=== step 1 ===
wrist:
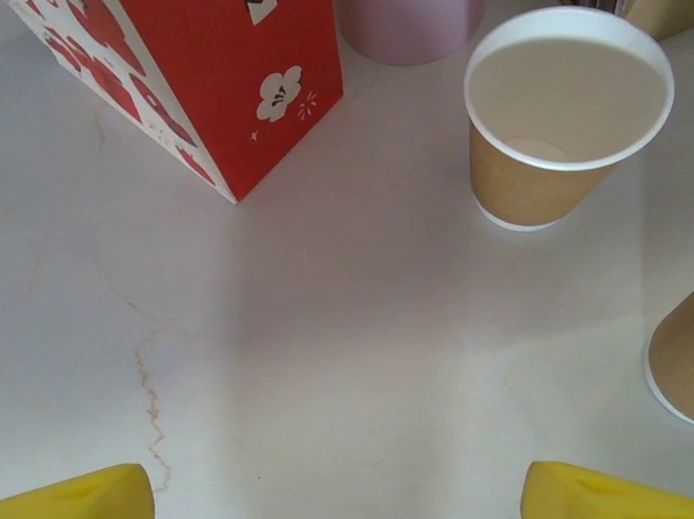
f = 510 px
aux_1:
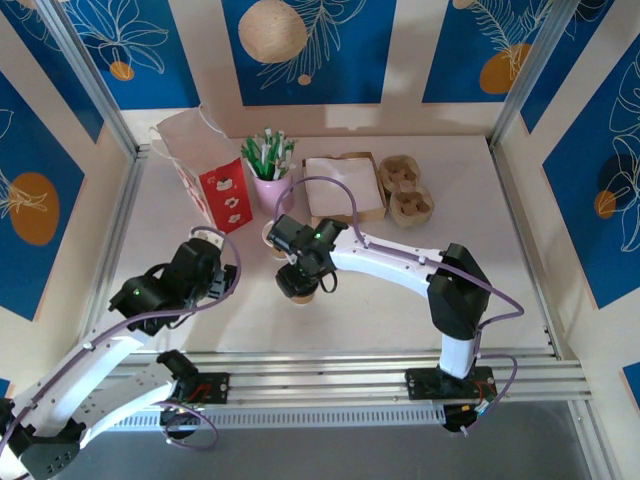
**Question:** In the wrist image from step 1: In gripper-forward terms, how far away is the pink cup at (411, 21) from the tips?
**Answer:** 11.5 inches from the fingertips.

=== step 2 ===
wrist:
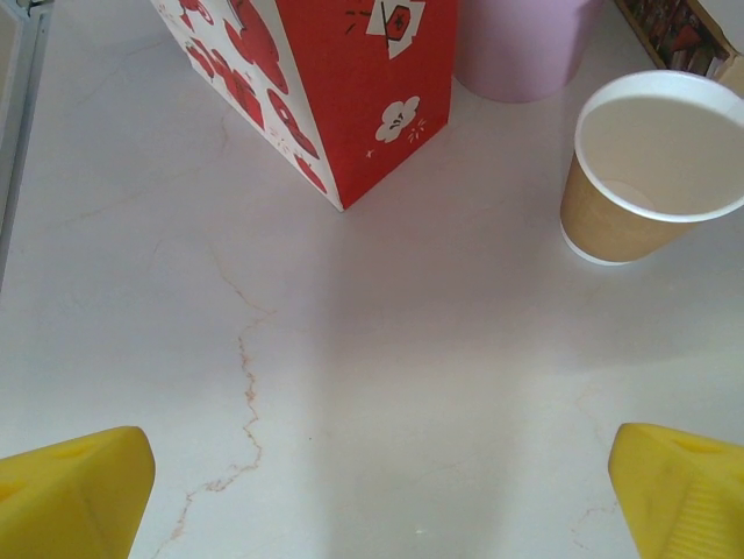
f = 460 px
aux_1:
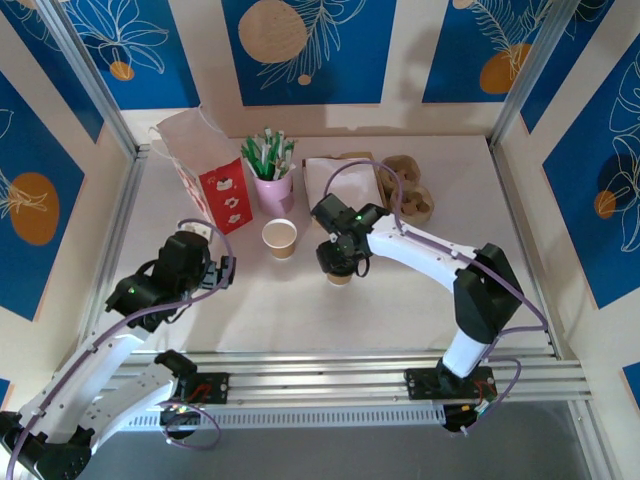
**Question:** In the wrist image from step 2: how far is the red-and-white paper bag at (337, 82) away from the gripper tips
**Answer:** 7.6 inches.

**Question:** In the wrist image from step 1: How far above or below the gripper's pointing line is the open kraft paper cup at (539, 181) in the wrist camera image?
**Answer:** 0.9 inches up relative to the gripper axis.

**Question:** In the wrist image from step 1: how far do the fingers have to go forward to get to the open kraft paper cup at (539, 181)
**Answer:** 6.4 inches forward.

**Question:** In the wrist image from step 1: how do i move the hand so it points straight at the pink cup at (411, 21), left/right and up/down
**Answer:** Approximately 1.9 inches to the right and 3.7 inches up.

